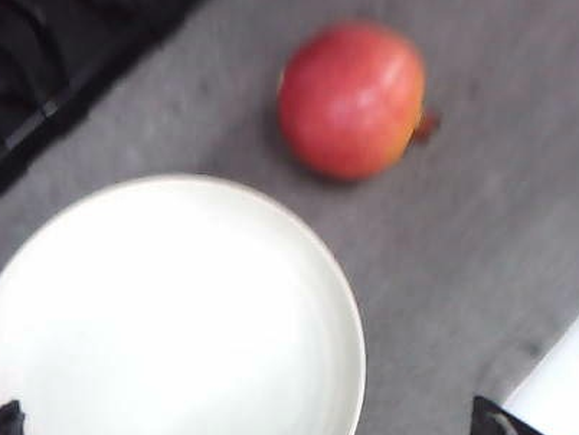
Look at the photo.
[request] Can you tell how far the surface at (434, 25) is from the camera? I need it in cm. Leave out the unit.
[reply] 44.9
[request] How far off is the surface at (41, 160) from whoever took this picture? I need it in cm. Leave out the unit.
[reply] 40.6
[request] Please report the distance between the lens and the surface at (496, 234). I need it in cm. Leave out the unit.
[reply] 38.7
[request] How far off is the surface at (71, 434) from the surface at (484, 216)? I need it in cm. Leave out the unit.
[reply] 26.1
[request] what is distance between the surface at (12, 347) and the surface at (496, 234)
I need it in cm. Leave out the unit.
[reply] 27.8
[request] Please report the distance between the lens and the surface at (71, 434). I need it in cm. Leave out the unit.
[reply] 33.0
[request] How far into the scene is the surface at (418, 370), counting from the camera? I need it in cm. Leave out the unit.
[reply] 35.4
[request] What's the 3D distance the surface at (41, 160) to the surface at (434, 25)? I need it in cm. Leave out the unit.
[reply] 27.0
